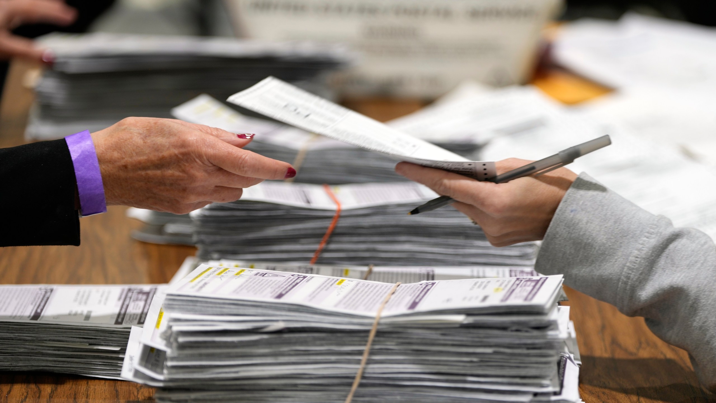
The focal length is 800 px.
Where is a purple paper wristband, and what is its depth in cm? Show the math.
Pixel: (87, 173)
Opposite edges: (78, 133), (95, 213)
Span in pixels = sqrt((95 - 78)**2 + (213 - 133)**2) = 82 px
Actual span ~ 5.4 cm
Depth = focal length * actual span / span in pixels = 800 * 5.4 / 82 = 52.7 cm
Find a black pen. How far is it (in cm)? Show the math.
Pixel: (528, 169)
Opposite edges: (408, 213), (610, 139)
Span in pixels = sqrt((610 - 408)**2 + (213 - 139)**2) = 215 px
Actual span ~ 14.2 cm
Depth = focal length * actual span / span in pixels = 800 * 14.2 / 215 = 52.8 cm
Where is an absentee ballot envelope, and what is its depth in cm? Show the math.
Pixel: (351, 126)
Opposite edges: (240, 92), (493, 176)
Span in pixels = sqrt((493 - 240)**2 + (176 - 92)**2) = 267 px
Actual span ~ 18.3 cm
Depth = focal length * actual span / span in pixels = 800 * 18.3 / 267 = 54.8 cm
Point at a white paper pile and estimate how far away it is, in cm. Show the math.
Pixel: (354, 228)
Opposite edges: (194, 219), (535, 245)
Span in pixels = sqrt((535 - 194)**2 + (245 - 219)**2) = 342 px
Actual span ~ 26.6 cm
Depth = focal length * actual span / span in pixels = 800 * 26.6 / 342 = 62.2 cm
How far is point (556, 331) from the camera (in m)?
0.453
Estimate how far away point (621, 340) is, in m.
0.582
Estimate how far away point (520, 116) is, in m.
0.900
